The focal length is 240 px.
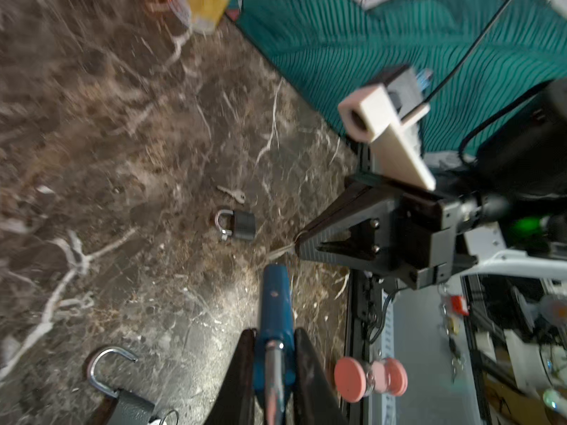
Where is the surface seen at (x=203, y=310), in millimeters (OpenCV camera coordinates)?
(-80, 90, 235)

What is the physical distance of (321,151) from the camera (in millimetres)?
456

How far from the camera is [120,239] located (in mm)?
204

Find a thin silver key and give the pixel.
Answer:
[281,251]

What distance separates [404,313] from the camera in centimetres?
48.3

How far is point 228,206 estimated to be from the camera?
28.7 cm

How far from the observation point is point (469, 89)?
47.4 cm

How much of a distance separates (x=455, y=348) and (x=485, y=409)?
0.575ft

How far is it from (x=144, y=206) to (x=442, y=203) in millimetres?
247

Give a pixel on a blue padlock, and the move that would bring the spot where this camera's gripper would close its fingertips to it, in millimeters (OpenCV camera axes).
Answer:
[275,294], offset (2, -19, -5)

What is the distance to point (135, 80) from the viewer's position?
0.250 metres

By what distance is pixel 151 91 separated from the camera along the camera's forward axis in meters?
0.259

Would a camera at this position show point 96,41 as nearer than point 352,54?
Yes

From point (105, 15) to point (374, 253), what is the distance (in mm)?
359

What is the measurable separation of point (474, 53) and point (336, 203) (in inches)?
17.45

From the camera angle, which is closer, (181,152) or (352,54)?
(181,152)

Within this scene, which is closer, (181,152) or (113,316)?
(113,316)

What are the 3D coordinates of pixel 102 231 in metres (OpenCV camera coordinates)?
(-0.154, 0.015, 0.197)

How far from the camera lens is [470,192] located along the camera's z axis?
0.659 feet
